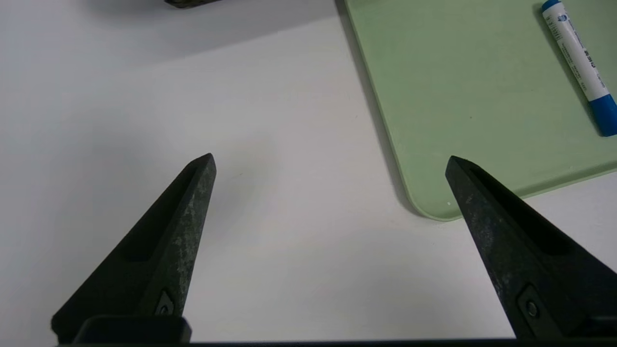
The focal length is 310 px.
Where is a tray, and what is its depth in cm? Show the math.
Location: (433, 96)
Endpoints: (381, 116), (564, 58)
Size in pixels = sqrt((564 - 381)^2 + (116 - 58)^2) = 192 px
Actual size ≈ 19.8 cm
Distance = focal length * actual size / size in pixels = 310 * 19.8 / 192 = 32.0 cm
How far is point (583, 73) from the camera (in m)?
0.295
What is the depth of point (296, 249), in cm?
29.1
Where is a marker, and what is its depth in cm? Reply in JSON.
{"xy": [578, 63], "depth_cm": 29.6}
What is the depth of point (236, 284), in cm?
28.7
